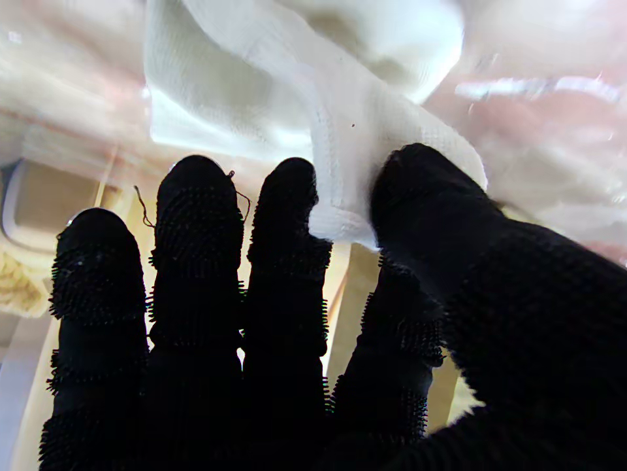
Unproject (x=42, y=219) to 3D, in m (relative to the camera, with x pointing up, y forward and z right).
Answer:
(0.021, 0.410, -0.342)

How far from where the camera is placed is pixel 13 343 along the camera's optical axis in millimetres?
366

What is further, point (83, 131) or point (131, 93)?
point (83, 131)

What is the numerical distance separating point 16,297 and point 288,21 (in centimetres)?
47.3

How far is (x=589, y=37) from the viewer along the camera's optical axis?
93mm

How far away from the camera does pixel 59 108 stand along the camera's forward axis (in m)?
0.201

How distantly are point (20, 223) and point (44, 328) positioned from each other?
133 millimetres

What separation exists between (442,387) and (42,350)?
1.429 ft

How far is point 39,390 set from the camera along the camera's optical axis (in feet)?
1.213

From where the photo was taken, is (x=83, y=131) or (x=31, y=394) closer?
(x=83, y=131)

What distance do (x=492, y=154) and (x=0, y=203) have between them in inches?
19.97

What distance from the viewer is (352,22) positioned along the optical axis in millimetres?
99

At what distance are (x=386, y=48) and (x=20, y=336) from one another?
0.483m

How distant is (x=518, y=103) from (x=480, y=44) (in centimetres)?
3.2

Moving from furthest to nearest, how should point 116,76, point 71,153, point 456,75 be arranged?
point 71,153 > point 116,76 > point 456,75

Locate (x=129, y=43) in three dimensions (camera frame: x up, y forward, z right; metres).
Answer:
(0.071, 0.125, -0.068)

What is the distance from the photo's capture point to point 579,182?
16.9 cm

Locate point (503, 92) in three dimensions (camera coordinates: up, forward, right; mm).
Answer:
(44, 118, 57)

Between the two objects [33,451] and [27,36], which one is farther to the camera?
[33,451]

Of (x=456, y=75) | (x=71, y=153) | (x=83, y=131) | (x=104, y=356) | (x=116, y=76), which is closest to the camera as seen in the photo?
(x=104, y=356)

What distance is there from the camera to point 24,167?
40.1 centimetres

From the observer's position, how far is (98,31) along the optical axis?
0.121 meters

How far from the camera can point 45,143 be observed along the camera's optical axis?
0.290m
